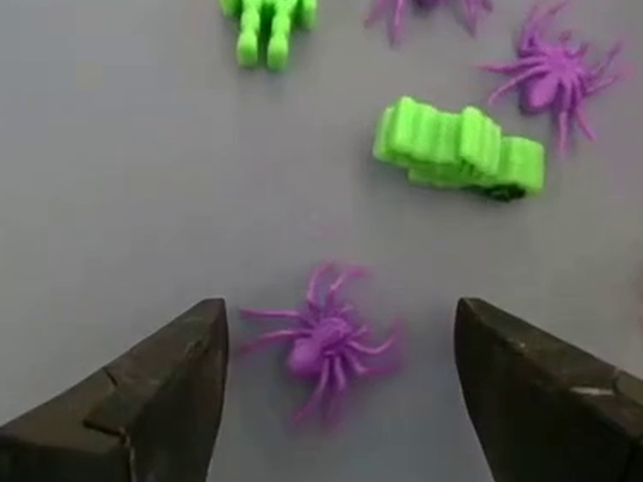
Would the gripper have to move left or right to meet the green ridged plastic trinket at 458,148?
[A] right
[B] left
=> A
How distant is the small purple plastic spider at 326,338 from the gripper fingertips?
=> 0.5 centimetres
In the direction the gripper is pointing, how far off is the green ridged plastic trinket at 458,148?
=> 0.6 centimetres
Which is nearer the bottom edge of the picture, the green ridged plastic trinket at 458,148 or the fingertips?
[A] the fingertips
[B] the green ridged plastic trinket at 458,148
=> A
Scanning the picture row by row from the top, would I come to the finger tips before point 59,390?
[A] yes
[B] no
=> A
